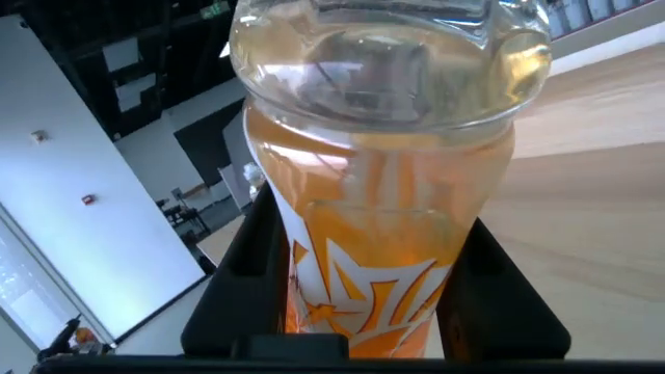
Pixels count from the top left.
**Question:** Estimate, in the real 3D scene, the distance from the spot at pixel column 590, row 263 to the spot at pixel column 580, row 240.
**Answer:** roughly 3.4 cm

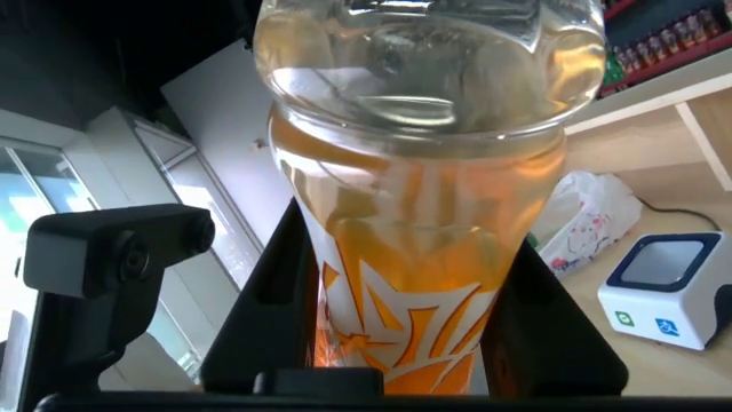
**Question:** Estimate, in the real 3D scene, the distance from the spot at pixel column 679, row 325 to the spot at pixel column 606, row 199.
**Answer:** roughly 31.4 cm

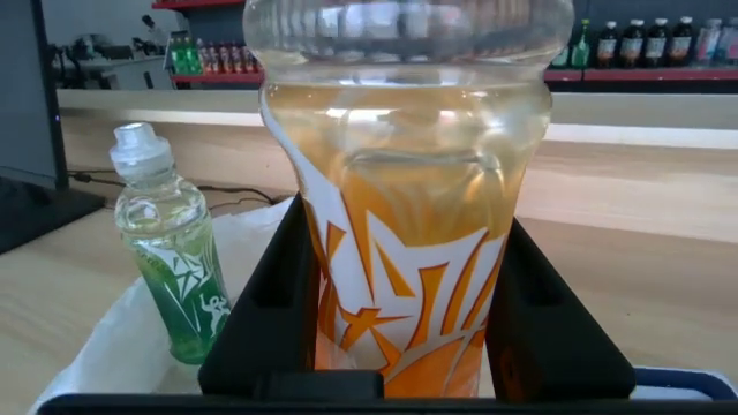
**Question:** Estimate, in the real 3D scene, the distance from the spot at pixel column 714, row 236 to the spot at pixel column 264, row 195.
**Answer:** roughly 59.1 cm

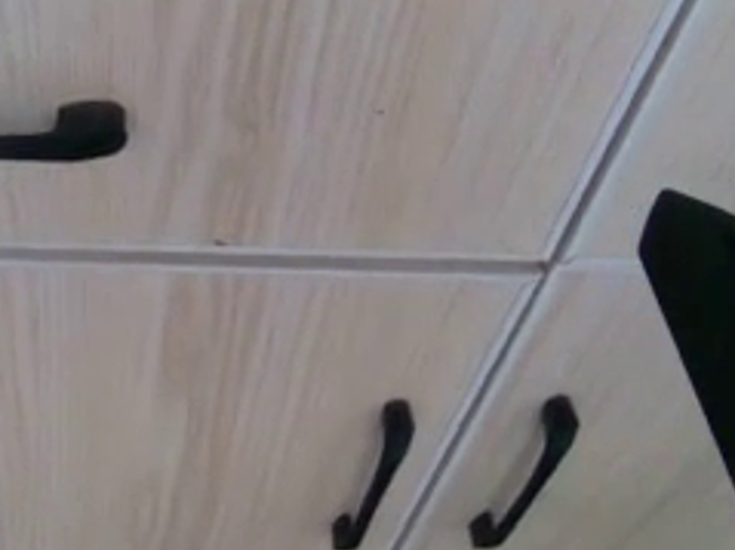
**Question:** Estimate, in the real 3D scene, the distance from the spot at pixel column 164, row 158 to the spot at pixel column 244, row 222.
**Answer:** roughly 4.1 cm

